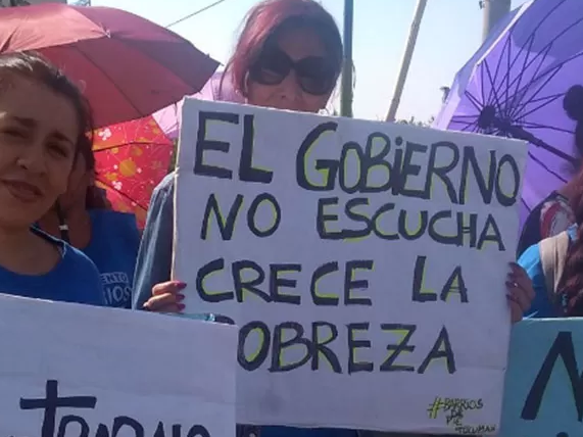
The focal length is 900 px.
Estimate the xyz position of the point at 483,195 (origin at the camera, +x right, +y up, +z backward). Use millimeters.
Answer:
(428, 50, -2020)

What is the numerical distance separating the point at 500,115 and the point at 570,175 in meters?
0.34

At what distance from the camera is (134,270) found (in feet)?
8.80

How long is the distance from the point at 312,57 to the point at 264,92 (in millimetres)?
143

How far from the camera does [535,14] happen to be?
3313mm

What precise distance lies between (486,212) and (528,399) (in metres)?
0.43

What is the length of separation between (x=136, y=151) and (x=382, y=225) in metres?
2.48

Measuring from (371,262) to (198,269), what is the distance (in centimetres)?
38

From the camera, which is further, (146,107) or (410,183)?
(146,107)

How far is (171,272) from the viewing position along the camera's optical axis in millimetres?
1898

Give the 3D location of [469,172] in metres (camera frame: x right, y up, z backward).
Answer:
(0.39, 0.10, -2.01)

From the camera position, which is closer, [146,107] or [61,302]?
[61,302]

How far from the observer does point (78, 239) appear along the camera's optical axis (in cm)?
269

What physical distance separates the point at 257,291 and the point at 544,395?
0.69 metres

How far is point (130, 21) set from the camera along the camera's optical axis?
11.8ft

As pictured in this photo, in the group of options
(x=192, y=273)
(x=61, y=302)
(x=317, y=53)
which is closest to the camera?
(x=61, y=302)

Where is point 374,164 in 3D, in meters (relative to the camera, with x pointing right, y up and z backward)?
(0.18, 0.11, -1.96)

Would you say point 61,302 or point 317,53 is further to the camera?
point 317,53

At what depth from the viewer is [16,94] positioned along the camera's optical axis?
5.35ft

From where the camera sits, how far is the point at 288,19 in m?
2.20

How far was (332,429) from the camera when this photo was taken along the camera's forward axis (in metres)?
2.05

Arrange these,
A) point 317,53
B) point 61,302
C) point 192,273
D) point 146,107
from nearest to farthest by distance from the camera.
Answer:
1. point 61,302
2. point 192,273
3. point 317,53
4. point 146,107

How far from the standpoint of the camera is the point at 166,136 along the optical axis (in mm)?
4474
